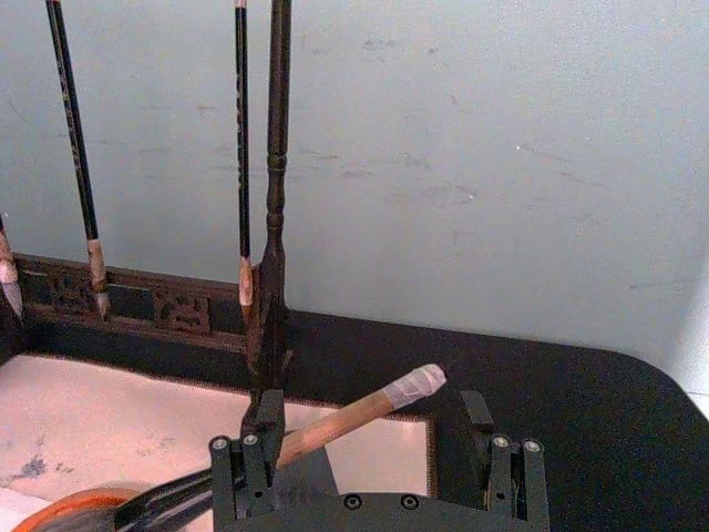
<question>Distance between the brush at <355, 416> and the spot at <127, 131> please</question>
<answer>approx. 0.406 meters</answer>
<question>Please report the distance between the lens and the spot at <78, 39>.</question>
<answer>approx. 0.435 meters</answer>
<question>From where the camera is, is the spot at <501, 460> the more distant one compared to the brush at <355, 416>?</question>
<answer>nope</answer>
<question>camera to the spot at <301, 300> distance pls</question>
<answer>approx. 0.517 meters</answer>
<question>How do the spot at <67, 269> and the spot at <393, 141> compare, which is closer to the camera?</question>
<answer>the spot at <67, 269></answer>
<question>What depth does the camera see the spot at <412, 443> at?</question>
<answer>approx. 0.335 meters</answer>
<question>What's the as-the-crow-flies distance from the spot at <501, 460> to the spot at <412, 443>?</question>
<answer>approx. 0.220 meters</answer>
